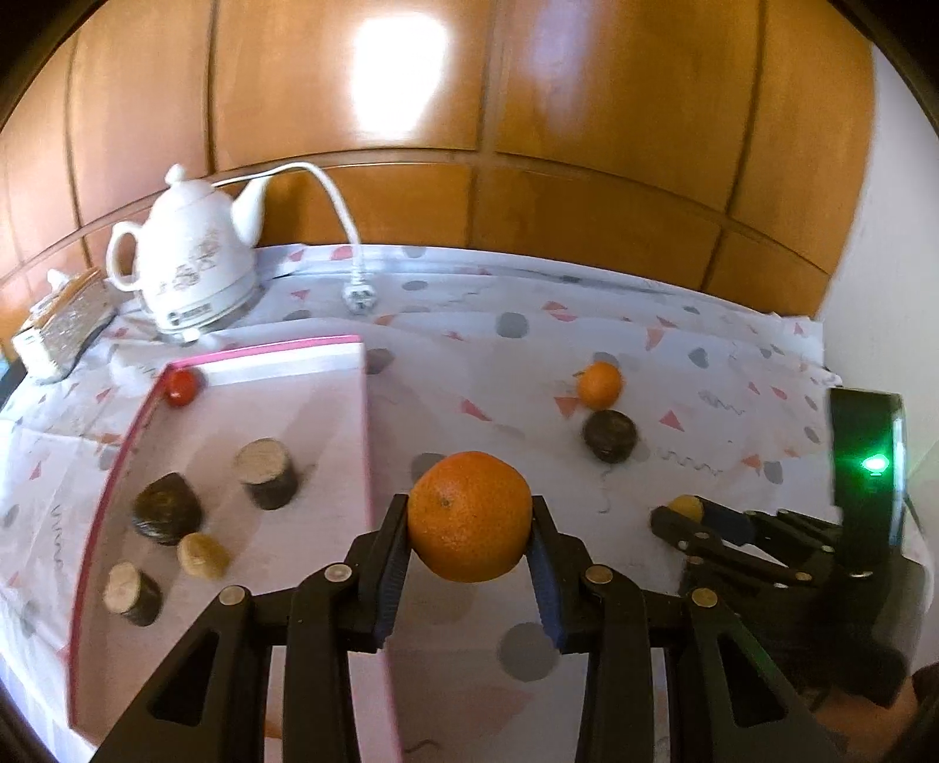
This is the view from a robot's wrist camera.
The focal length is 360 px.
For the dark brown round fruit @ (611, 435) to come early in a sideways sweep across the picture, which side should the sweep start on, right or left?
A. left
B. right
-> B.
Which side edge, right or left, could the dark brown round fruit @ (611, 435) reach with the shorter sideways trip?
A. right
B. left
-> A.
